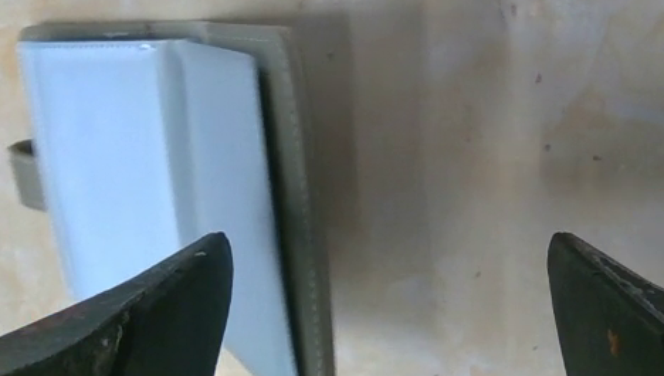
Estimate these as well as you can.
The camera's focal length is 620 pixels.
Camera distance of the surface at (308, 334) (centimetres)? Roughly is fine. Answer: Around 15 centimetres.
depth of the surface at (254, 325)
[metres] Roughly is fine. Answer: Around 0.17 metres.
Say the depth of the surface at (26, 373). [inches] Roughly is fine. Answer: Around 3 inches.
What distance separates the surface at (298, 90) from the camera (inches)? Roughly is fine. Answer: Around 5 inches.
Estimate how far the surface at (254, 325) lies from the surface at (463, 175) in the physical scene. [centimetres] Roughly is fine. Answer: Around 7 centimetres.
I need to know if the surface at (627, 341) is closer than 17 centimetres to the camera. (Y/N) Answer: Y.
